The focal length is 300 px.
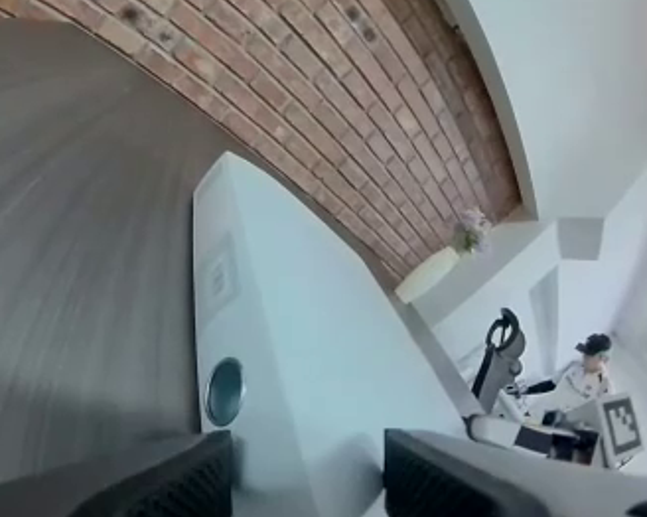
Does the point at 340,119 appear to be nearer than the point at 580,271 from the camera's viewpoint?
Yes

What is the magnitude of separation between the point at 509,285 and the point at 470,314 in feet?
0.853

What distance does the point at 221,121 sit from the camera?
738 mm

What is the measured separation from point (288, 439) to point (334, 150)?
908mm

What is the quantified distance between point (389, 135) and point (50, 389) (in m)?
1.013

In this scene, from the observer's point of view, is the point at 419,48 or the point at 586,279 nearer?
the point at 419,48

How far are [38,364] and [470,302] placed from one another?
1.525 metres

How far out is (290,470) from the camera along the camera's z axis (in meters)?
0.081

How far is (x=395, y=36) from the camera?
2.443ft

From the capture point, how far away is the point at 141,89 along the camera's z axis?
47.2cm

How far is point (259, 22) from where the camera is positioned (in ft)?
2.049

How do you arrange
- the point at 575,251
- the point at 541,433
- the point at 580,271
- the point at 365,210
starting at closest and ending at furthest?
the point at 541,433 < the point at 365,210 < the point at 575,251 < the point at 580,271

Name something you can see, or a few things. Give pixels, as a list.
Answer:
- folder [281, 332]

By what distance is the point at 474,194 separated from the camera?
1.226 m

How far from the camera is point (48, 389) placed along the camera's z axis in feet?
0.278

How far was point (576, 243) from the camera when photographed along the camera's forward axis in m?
1.291

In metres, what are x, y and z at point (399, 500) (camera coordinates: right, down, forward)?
(0.026, 0.078, 0.078)

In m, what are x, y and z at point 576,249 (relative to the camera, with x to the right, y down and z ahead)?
(1.340, -0.072, 1.326)
